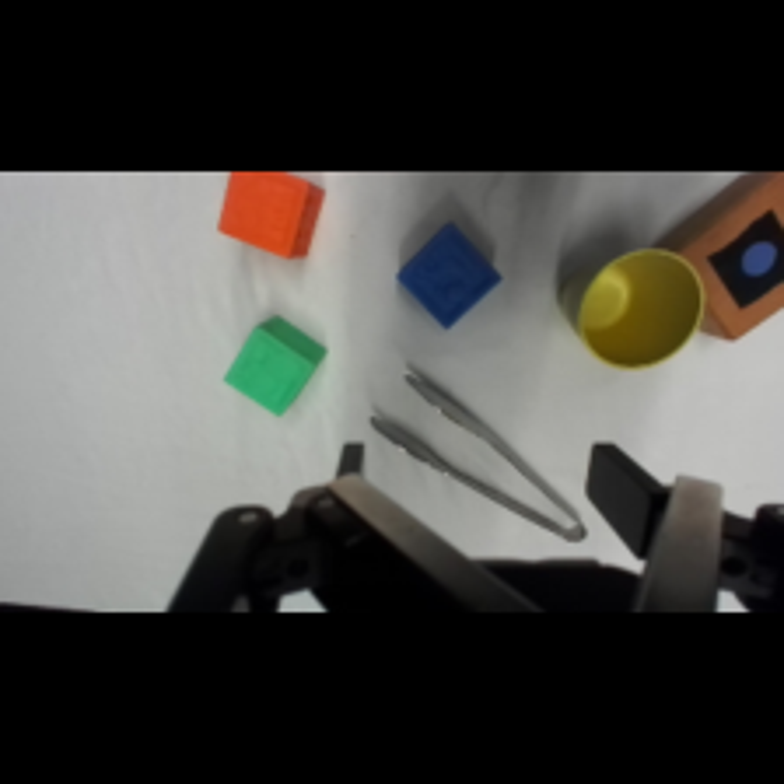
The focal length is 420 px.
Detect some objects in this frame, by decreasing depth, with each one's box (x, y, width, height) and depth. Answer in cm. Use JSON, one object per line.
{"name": "metal tongs", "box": [371, 371, 217, 171], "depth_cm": 38.3}
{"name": "green cube", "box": [224, 318, 102, 98], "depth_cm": 33.8}
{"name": "yellow cup", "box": [564, 248, 140, 120], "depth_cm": 33.1}
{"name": "blue cube", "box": [399, 224, 101, 105], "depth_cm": 30.9}
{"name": "orange cube", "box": [220, 172, 106, 87], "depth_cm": 30.3}
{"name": "orange cube", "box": [658, 172, 126, 168], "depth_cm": 29.8}
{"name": "brown box", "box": [662, 172, 122, 168], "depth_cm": 29.1}

